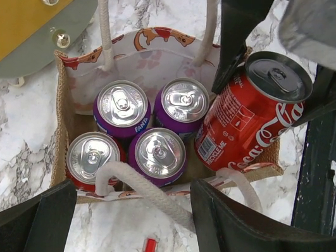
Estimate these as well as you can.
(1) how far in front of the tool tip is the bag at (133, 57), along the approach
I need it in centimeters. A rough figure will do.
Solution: 18 cm ahead.
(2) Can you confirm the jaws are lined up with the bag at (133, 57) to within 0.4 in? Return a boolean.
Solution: false
